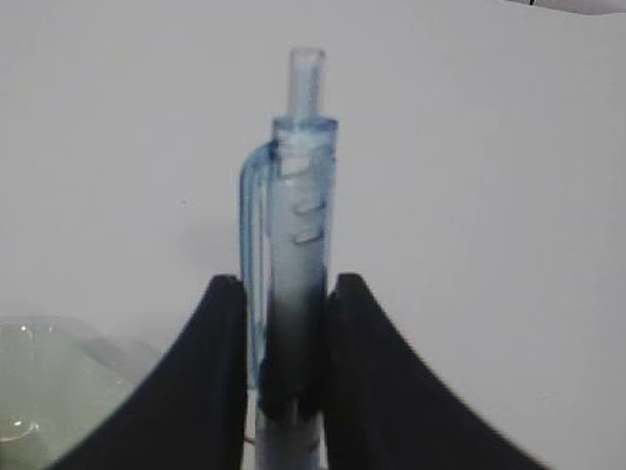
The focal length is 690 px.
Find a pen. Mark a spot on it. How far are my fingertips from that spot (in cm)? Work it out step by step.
Where the fingertips would meet: at (282, 294), depth ≈ 12.1 cm
Pen: at (288, 175), depth ≈ 10.9 cm
Ahead = object depth - fingertip depth = 10.9 - 12.1 = -1.2 cm
Right of the fingertips ≈ 0.1 cm
Down from the fingertips ≈ -2.1 cm
Straight-line distance = √(ahead² + right² + down²) = √((-1.2)² + 0.1² + (-2.1)²) = 2.4 cm
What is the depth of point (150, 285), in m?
0.532
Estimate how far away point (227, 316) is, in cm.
9.9
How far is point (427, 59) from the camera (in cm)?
73.3
